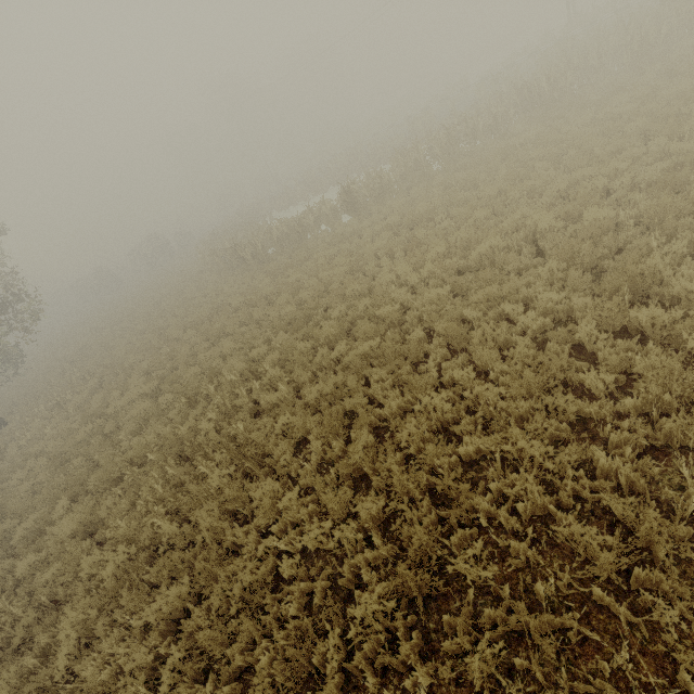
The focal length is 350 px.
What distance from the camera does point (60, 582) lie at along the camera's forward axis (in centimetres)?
723

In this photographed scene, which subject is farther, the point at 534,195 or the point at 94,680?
the point at 534,195

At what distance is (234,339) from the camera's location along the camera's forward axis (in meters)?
13.2

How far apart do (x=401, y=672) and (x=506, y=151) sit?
16.8 meters

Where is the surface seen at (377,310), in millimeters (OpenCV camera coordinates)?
(810, -952, 9094)

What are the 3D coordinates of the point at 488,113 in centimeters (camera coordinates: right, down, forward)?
(768, -1268, 1883)

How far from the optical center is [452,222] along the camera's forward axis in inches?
455

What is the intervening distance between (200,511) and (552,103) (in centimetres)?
2251

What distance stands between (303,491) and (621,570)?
4.42 m

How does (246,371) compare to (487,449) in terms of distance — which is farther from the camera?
(246,371)

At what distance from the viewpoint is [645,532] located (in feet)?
12.0

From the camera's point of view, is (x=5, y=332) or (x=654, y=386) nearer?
(x=654, y=386)

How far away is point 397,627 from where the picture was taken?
4.08 metres

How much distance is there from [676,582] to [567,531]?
0.92 meters

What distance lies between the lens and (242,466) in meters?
7.46

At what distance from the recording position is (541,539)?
166 inches

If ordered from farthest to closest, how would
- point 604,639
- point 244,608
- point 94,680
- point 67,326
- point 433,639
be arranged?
point 67,326 > point 94,680 > point 244,608 > point 433,639 > point 604,639

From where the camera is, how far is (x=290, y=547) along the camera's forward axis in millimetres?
5402

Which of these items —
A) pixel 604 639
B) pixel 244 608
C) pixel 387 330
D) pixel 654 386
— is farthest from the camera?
pixel 387 330

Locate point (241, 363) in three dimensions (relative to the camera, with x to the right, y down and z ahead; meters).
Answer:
(-3.23, 0.51, 10.62)

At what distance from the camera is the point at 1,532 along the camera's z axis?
940cm

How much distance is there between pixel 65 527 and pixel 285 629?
21.3 ft
